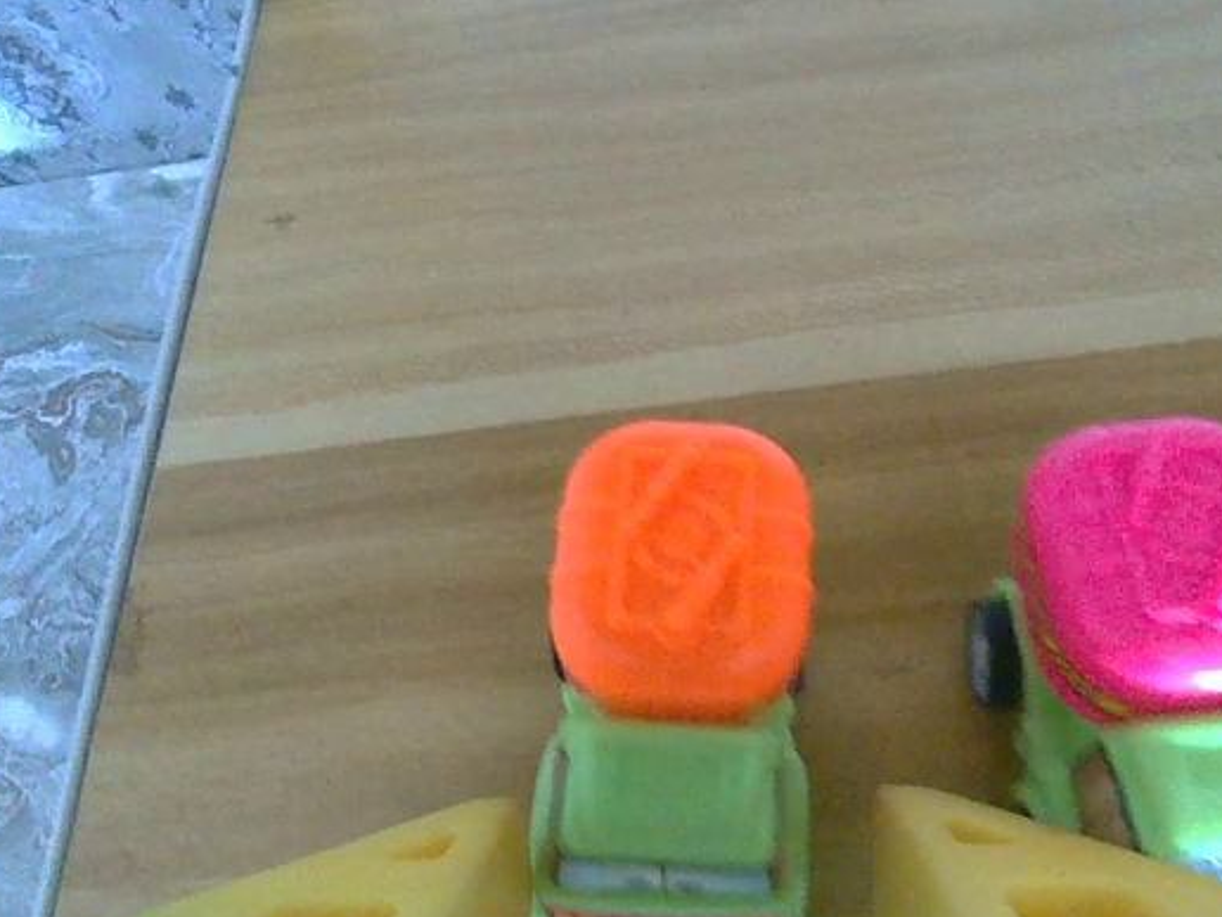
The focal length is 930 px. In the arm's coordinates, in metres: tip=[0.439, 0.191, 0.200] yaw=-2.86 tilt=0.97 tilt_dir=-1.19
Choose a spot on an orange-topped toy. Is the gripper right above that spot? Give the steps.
Orange-topped toy: at (678, 700)
Going straight down, the gripper lands at: (700, 837)
Offset right in the picture ~ 0.000 m
Offset up in the picture ~ 0.009 m
Picture right, in the arm's axes = (cos(yaw), sin(yaw)) = (cos(-2.86), sin(-2.86)) = (-0.961, -0.278)
Picture up, in the arm's axes = (-sin(yaw), cos(yaw)) = (0.278, -0.961)
Move = offset right * picture right + offset up * picture up = 0.000 * (-0.961, -0.278) + 0.009 * (0.278, -0.961) = (0.003, -0.009) m
Target = tip + move = (0.439, 0.191) + (0.003, -0.009) = (0.442, 0.182) m
Distance to move = sqrt(0.003**2 + (-0.009)**2) = 0.009 m
Lined up (within 0.02 m)? 0.009 < 0.02, so yes
